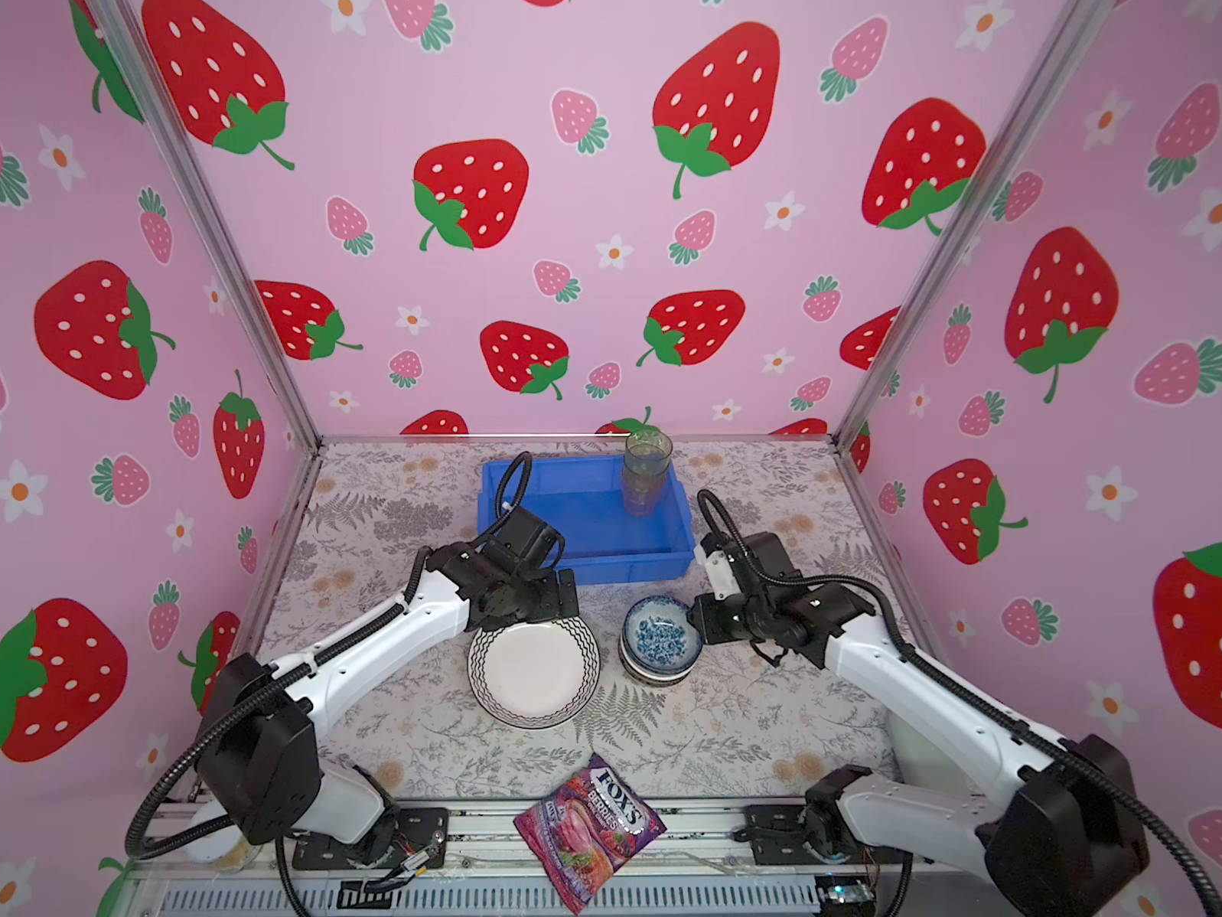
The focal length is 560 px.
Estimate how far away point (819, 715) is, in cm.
86.4
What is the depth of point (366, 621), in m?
0.505
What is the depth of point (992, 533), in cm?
85.6
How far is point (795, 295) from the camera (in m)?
1.022
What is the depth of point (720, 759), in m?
0.825
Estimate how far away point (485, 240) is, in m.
0.940
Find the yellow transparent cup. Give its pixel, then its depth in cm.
(640, 497), 105.5 cm
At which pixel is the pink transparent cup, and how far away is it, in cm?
(641, 497), 105.5 cm
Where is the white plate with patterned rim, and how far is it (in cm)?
(526, 673), 88.0 cm
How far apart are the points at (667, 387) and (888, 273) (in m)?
0.431
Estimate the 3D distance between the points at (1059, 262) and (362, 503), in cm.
117.4
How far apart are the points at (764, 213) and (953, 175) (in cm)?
29.4
